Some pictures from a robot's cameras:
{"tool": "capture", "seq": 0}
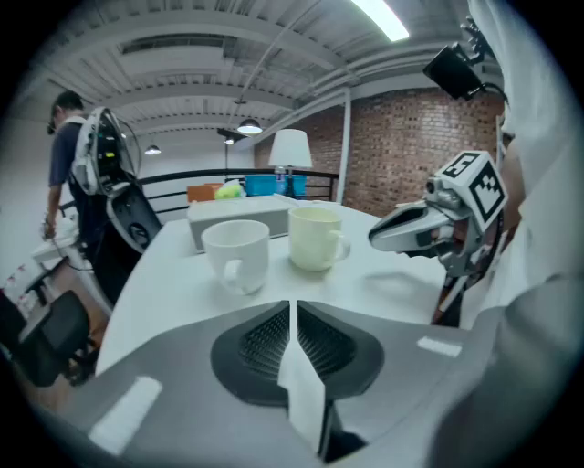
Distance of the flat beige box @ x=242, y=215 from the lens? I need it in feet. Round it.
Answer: 1
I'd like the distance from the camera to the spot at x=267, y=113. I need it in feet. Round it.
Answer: 11
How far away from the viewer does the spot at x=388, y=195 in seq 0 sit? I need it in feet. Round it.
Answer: 6
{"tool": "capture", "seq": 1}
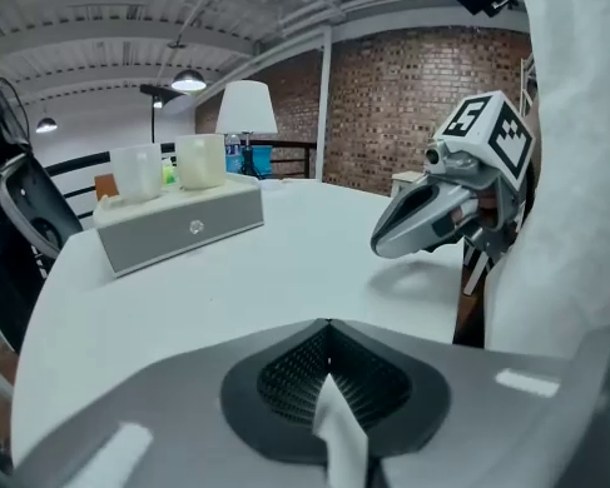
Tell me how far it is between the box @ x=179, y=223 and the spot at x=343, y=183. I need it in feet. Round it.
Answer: 8
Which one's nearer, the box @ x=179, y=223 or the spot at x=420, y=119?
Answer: box @ x=179, y=223
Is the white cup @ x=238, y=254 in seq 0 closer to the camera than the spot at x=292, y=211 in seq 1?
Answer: Yes.
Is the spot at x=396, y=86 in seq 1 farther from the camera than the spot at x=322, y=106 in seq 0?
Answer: No.
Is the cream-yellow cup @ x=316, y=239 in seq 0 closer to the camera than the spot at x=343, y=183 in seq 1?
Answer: Yes.
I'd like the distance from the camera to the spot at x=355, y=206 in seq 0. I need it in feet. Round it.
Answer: 7
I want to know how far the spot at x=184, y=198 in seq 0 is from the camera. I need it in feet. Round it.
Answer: 11
